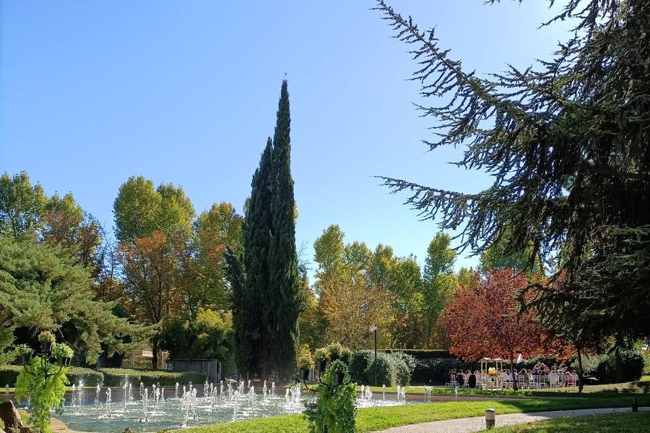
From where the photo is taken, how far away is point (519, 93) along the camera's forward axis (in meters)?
6.05

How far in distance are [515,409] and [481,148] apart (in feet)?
26.1

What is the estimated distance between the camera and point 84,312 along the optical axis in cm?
1886

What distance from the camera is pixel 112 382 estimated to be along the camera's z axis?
21422mm

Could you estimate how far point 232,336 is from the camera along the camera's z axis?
2788 cm

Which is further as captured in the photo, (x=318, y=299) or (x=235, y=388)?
(x=318, y=299)

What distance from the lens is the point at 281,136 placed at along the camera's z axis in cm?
2906

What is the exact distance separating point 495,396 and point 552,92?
1316 cm

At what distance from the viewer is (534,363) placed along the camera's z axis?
27.7 m

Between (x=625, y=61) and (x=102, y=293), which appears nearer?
(x=625, y=61)

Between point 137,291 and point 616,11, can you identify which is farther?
point 137,291

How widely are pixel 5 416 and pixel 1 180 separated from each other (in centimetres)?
3733

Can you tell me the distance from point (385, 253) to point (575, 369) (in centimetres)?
2275

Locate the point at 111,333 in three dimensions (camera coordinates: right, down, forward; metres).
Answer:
(-7.81, 4.27, 19.97)

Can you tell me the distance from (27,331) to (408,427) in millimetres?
16836

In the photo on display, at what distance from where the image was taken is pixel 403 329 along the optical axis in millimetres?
41531

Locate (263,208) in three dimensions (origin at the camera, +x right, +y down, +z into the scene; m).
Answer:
(-3.22, -0.45, 28.75)

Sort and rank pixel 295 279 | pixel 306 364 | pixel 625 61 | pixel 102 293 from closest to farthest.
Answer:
pixel 625 61 < pixel 306 364 < pixel 295 279 < pixel 102 293

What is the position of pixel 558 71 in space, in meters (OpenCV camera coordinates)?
(2.99, -1.86, 6.98)

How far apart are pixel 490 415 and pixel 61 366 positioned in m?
6.75

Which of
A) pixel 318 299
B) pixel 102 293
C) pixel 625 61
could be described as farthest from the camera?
pixel 318 299

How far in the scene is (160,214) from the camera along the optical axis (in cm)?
3988

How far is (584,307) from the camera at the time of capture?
666 cm
